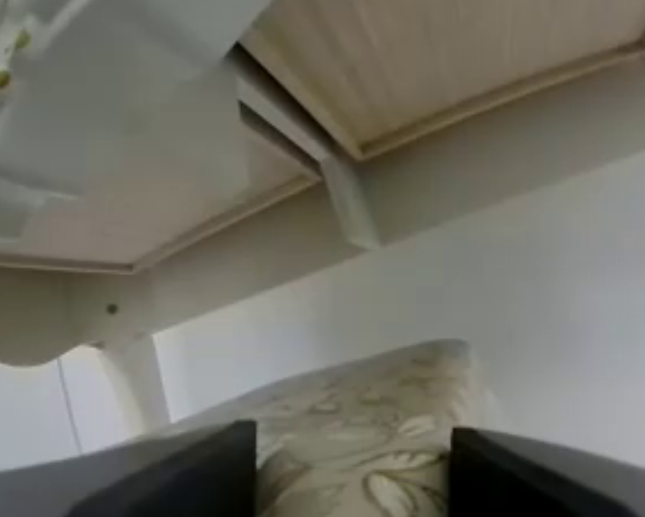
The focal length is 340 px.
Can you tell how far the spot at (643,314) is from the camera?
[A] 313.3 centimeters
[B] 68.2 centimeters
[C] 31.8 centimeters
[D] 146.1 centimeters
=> C
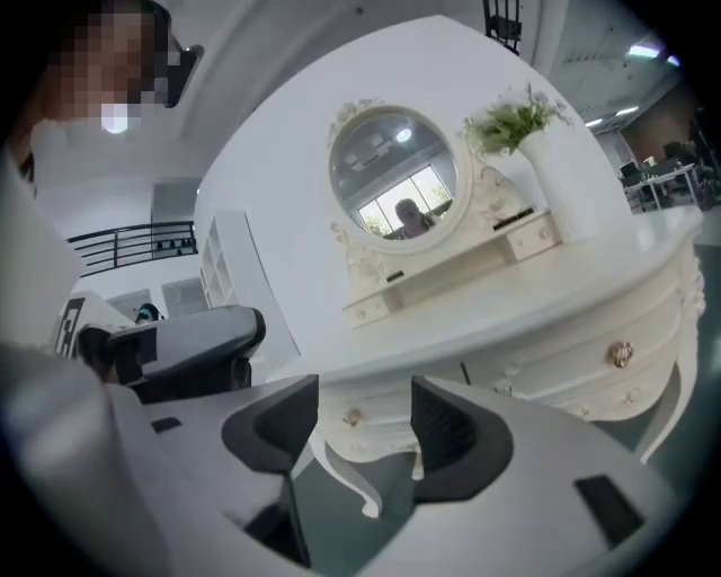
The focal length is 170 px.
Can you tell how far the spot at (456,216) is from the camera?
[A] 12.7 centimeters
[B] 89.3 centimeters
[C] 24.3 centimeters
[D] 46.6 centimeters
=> D
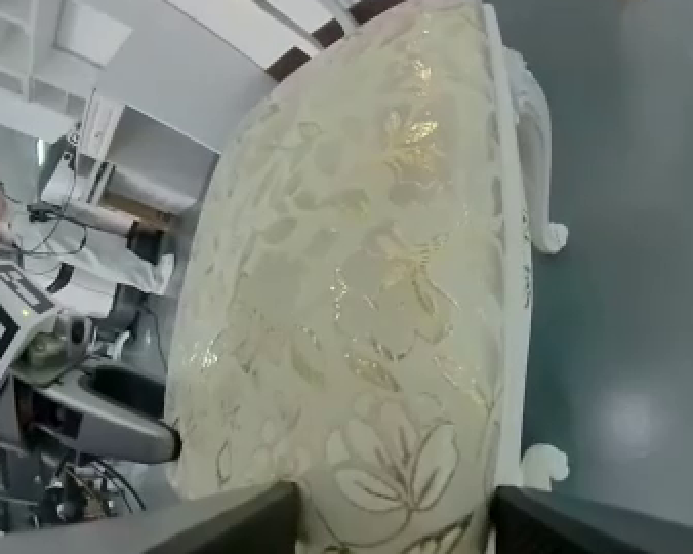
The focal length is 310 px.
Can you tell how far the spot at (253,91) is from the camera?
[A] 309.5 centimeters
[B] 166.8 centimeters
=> B
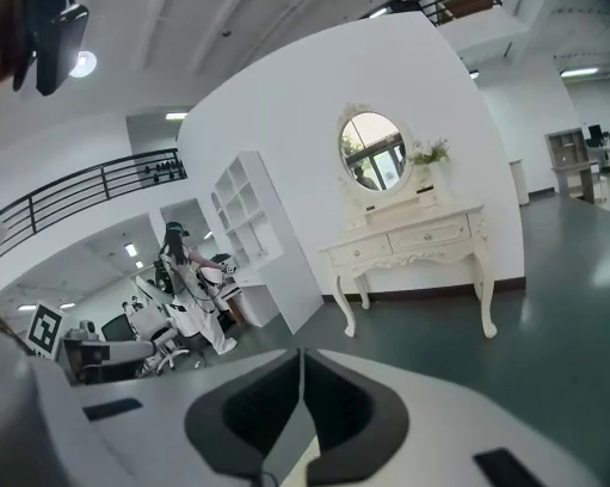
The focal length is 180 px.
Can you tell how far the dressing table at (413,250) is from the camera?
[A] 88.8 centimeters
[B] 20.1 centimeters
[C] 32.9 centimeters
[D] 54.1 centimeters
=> A
